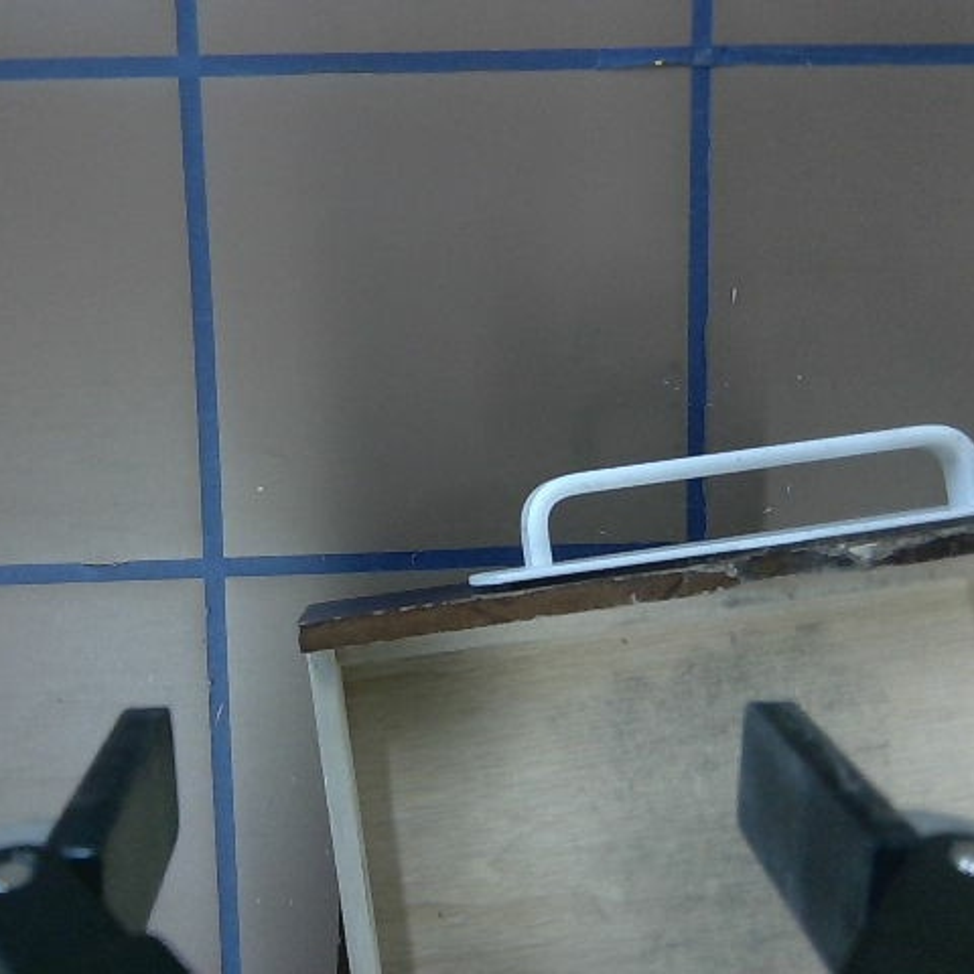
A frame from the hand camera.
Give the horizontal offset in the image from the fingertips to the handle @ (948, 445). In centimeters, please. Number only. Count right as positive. +18.2
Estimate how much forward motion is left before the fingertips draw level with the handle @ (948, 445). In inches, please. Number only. 7.3
